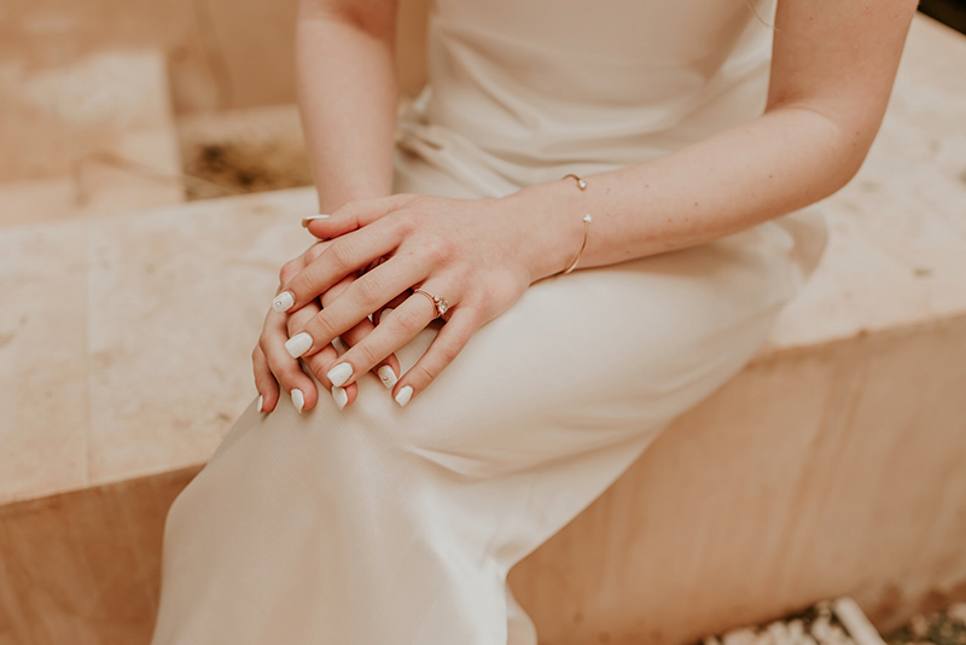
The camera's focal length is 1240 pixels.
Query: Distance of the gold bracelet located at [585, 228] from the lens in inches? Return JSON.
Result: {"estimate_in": 31.0}
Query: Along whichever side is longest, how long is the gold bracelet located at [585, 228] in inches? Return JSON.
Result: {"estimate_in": 2.3}
